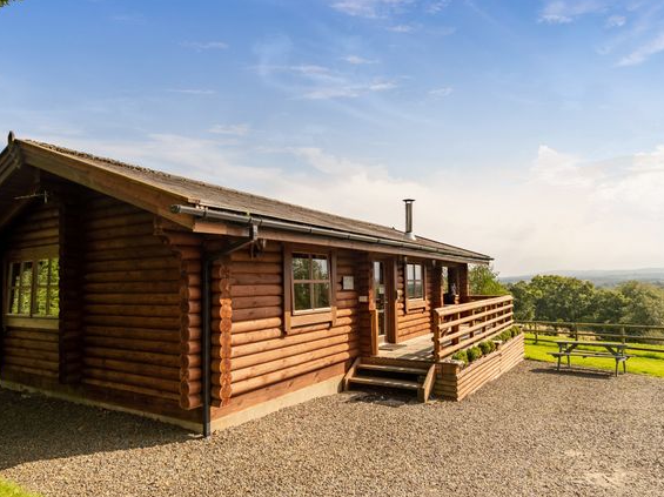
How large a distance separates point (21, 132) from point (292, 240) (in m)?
5.27

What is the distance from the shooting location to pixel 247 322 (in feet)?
23.4

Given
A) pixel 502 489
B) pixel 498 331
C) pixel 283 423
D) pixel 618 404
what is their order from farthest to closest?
pixel 498 331
pixel 618 404
pixel 283 423
pixel 502 489

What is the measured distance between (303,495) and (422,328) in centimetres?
968

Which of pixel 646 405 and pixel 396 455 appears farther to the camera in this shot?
pixel 646 405

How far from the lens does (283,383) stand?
26.2ft

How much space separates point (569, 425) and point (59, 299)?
32.0 feet

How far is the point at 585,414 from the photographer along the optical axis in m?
7.80

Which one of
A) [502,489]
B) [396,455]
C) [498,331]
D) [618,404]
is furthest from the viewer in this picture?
[498,331]

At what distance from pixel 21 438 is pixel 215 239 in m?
4.39

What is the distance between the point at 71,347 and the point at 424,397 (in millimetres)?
6929

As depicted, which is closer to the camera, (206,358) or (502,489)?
(502,489)

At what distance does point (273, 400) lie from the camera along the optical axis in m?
7.72

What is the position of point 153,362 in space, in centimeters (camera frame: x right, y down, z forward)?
(-299, 194, 720)

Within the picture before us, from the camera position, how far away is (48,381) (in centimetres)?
919

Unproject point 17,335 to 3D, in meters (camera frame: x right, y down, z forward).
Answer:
(-7.04, 1.98, 9.83)

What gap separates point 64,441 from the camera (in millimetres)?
6588

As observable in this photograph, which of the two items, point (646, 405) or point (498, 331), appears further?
point (498, 331)

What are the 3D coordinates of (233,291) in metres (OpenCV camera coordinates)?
(-1.60, 0.73, 6.98)

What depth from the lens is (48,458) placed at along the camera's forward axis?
595 centimetres

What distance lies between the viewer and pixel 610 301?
59.4 metres

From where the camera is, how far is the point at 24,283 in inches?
385

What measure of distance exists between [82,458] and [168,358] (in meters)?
1.73
